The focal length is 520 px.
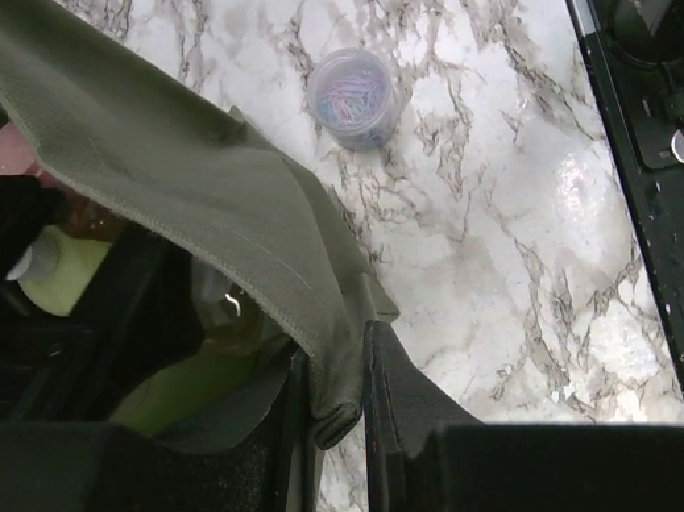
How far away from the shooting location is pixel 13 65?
0.154 m

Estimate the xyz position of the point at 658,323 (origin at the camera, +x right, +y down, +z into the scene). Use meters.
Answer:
(0.224, 0.047, 0.351)

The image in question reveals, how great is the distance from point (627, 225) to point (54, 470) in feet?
1.306

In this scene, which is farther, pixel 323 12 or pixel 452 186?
pixel 323 12

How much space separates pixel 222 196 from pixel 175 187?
0.018 m

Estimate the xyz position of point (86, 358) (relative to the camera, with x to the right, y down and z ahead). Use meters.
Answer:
(-0.070, 0.028, 0.143)

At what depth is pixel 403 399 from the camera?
88 millimetres

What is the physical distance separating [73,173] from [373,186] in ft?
0.929

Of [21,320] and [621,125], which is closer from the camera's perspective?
[21,320]

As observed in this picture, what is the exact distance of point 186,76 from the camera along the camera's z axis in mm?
450

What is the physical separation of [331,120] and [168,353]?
0.228 meters

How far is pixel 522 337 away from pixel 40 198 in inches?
12.47

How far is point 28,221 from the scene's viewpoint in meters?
0.165

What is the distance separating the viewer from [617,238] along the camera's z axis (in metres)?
0.361

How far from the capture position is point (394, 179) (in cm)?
40.3

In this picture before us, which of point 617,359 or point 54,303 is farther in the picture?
point 617,359

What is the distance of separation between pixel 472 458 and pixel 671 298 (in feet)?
1.284

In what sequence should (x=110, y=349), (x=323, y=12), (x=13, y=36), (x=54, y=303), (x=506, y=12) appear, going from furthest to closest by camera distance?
(x=323, y=12)
(x=506, y=12)
(x=54, y=303)
(x=13, y=36)
(x=110, y=349)

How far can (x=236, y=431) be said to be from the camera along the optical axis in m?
0.074

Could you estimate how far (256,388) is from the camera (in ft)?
0.309

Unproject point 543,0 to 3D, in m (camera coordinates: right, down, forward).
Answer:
(0.152, -0.192, 0.383)

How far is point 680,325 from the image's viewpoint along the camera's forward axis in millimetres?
348

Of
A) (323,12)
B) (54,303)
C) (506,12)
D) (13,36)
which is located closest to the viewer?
(13,36)
